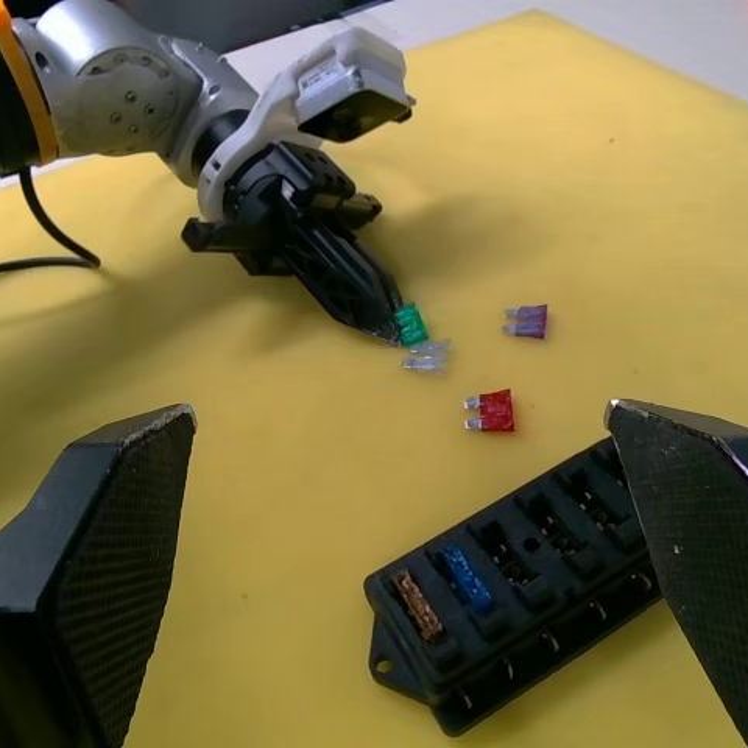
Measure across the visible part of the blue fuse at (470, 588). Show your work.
True span ≈ 2.2 cm
Endpoints: (444, 550), (487, 613)
Span in pixels = √((487 − 444)² + (613 − 550)²) = 76 px
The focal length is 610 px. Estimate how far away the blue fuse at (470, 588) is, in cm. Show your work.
Depth = focal length × true span / span in pixels = 610 × 2.2 / 76 = 17.7 cm
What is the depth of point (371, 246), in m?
0.335
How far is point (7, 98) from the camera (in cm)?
26.5
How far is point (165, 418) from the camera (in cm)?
9.3
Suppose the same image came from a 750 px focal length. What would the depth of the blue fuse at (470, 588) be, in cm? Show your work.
Depth = focal length × true span / span in pixels = 750 × 2.2 / 76 = 21.7 cm
